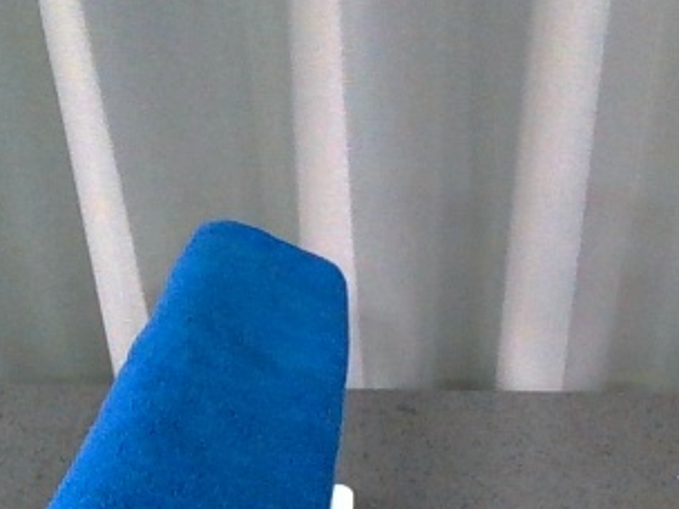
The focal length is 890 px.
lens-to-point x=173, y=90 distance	0.586 m
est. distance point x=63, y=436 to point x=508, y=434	0.298 m
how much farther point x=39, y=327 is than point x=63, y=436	0.092 m
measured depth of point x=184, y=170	0.610 m
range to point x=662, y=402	0.628 m
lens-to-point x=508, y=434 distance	0.596 m
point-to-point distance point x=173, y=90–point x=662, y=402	0.399 m
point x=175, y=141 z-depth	0.599 m
